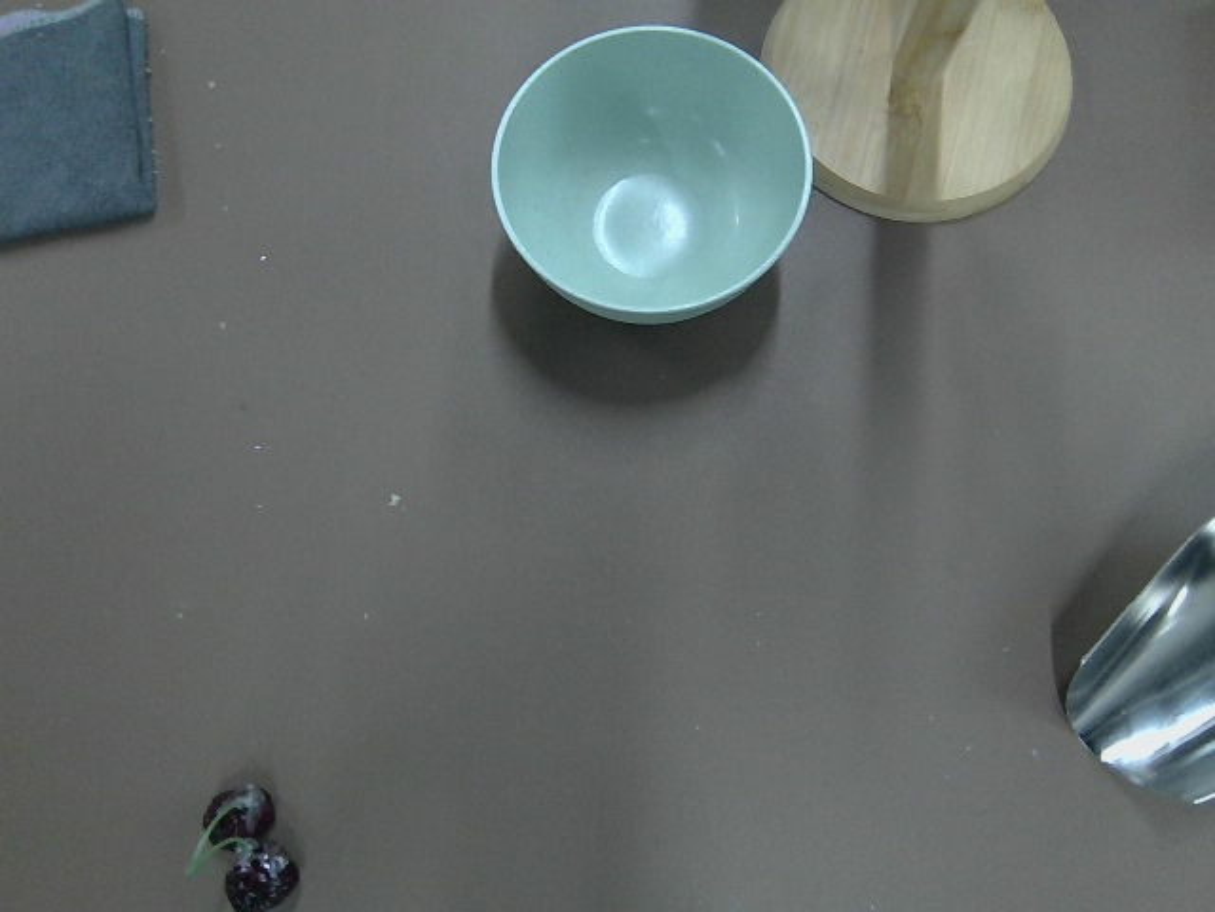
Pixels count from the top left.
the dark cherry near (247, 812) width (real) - 18 millimeters
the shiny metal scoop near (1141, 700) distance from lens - 349 millimeters
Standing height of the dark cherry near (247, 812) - 18 millimeters
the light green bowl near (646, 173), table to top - 52 millimeters
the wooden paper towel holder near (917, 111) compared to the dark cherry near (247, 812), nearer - the dark cherry
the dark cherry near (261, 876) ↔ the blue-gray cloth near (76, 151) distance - 350 millimeters
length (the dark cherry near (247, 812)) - 27 millimeters
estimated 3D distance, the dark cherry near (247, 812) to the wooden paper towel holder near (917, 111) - 431 millimeters
